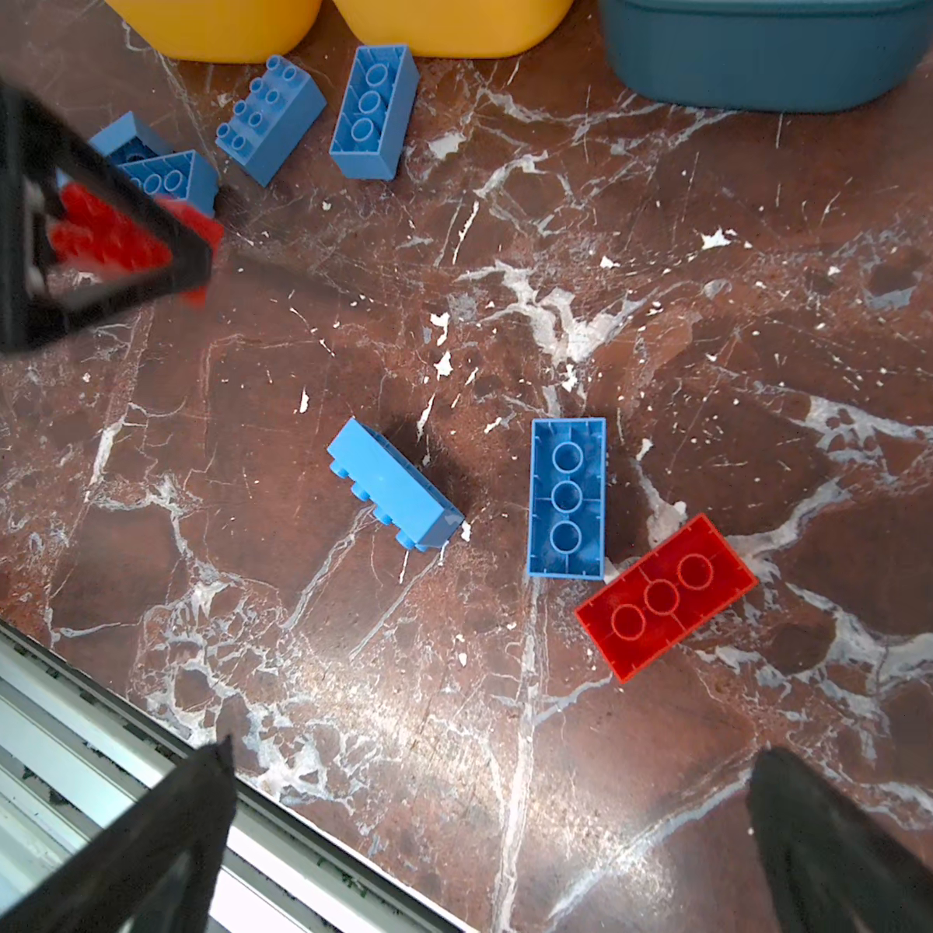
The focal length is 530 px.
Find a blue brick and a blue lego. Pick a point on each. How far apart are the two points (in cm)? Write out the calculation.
Blue brick: pixel (382, 79), depth ≈ 29.0 cm
Blue lego: pixel (568, 442), depth ≈ 22.7 cm
Gap in the image plane ≈ 21.2 cm
Depth gap = 29.0 - 22.7 = 6.3 cm
Total distance = sqrt(gap in the image plane^2 + depth gap^2) = sqrt(21.2^2 + 6.3^2) = 22.1 cm
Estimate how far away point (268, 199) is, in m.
0.327
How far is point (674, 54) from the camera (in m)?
0.229
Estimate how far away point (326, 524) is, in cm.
27.7
